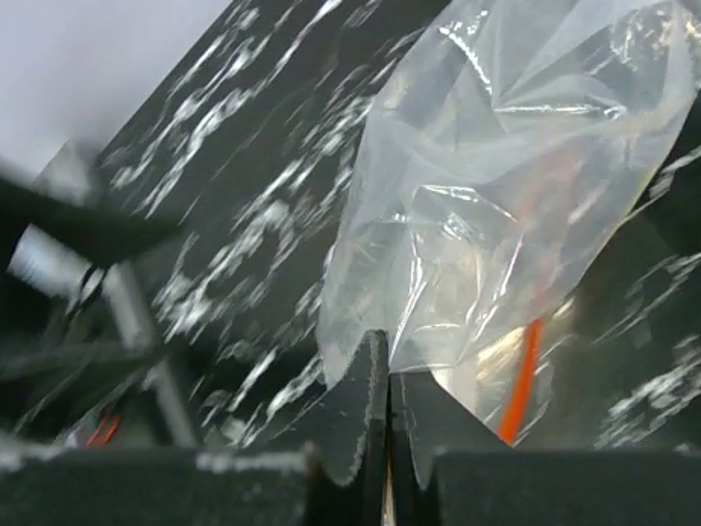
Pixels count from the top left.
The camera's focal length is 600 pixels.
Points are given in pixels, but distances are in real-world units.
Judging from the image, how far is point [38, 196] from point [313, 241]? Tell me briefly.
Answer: The Euclidean distance from point [38, 196] to point [313, 241] measures 20.3 centimeters.
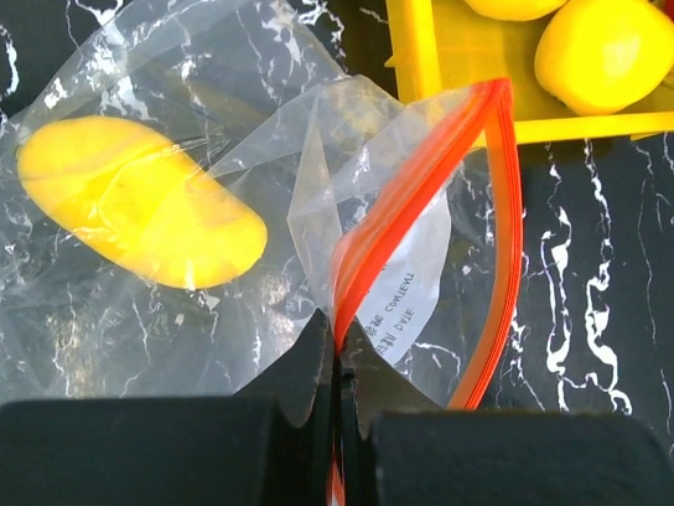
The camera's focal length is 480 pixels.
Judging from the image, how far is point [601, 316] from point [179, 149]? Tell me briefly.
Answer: The Euclidean distance from point [601, 316] to point [179, 149] measures 32.4 centimeters.
